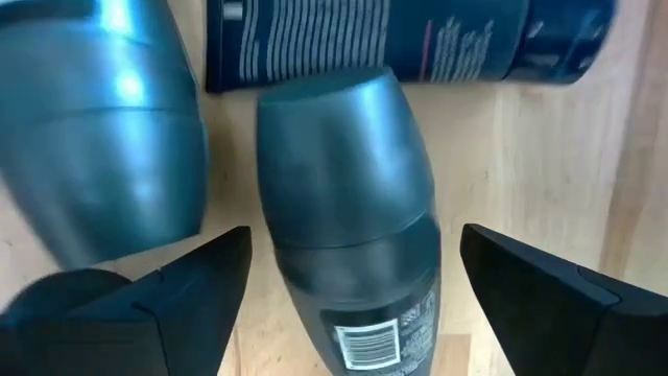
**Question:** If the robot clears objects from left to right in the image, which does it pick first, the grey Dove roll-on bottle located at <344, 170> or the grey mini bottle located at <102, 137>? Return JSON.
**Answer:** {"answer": "the grey mini bottle"}

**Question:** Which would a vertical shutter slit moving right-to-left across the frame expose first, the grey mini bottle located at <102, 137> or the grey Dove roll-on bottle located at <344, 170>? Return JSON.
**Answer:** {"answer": "the grey Dove roll-on bottle"}

